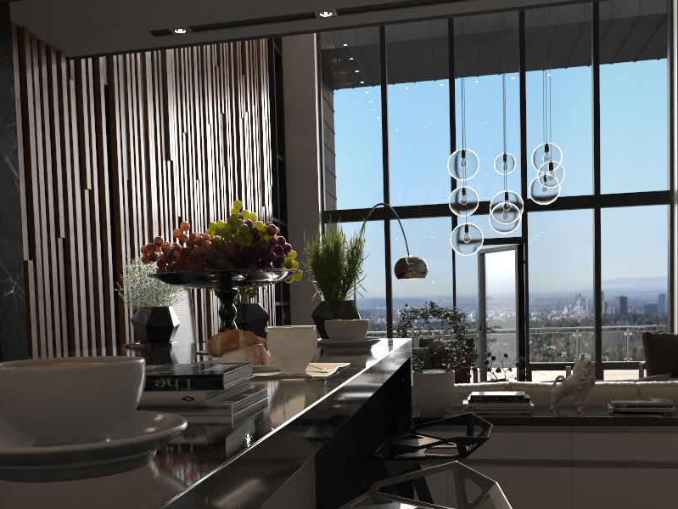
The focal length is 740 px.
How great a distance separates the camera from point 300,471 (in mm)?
1994

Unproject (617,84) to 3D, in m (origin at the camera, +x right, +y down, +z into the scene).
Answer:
(3.37, -2.02, 9.55)

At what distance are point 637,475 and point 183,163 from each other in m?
3.88

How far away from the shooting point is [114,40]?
392 cm

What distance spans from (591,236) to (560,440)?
6421 mm

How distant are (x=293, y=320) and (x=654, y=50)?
5473 mm

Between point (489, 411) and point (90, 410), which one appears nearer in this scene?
point (90, 410)

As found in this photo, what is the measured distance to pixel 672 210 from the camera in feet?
30.3

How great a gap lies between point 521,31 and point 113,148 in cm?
656

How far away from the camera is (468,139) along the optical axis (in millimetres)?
9793

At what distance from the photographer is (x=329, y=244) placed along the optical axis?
6.70 ft

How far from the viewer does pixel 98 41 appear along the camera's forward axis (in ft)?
12.9

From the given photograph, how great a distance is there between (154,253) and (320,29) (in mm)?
2506

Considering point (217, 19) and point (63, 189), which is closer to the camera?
point (217, 19)

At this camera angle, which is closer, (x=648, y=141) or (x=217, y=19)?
(x=217, y=19)

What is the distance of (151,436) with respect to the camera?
0.44 m

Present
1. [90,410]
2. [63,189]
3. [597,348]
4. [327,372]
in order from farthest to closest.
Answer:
[597,348]
[63,189]
[327,372]
[90,410]

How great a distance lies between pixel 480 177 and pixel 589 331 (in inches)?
93.4

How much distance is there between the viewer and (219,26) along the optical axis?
3.84m

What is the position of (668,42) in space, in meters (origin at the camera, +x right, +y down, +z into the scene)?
(3.91, -2.47, 9.45)

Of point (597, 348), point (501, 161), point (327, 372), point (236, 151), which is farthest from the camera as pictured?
point (597, 348)

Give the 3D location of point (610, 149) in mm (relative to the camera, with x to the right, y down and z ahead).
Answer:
(3312, -1256, 9510)

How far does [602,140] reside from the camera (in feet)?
31.3
